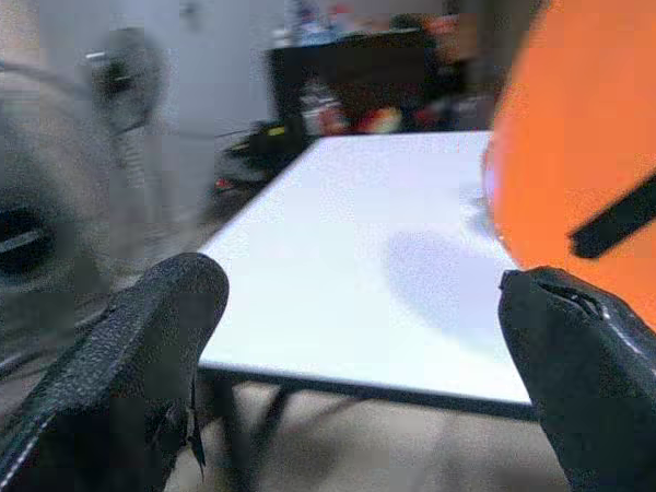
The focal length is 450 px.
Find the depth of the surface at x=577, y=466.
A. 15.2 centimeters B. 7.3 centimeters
B
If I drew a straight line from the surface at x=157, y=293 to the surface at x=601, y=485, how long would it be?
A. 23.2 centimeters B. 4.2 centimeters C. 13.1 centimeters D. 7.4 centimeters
D
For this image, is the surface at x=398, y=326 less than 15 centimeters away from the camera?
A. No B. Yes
A
